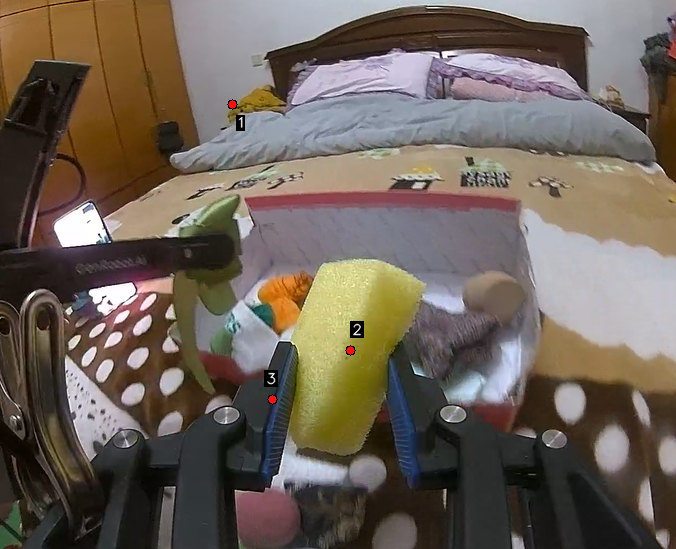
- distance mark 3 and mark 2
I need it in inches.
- 1.2 inches
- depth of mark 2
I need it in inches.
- 4.1 inches
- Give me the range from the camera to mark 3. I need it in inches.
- 3.3 inches
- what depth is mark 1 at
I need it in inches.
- 92.9 inches
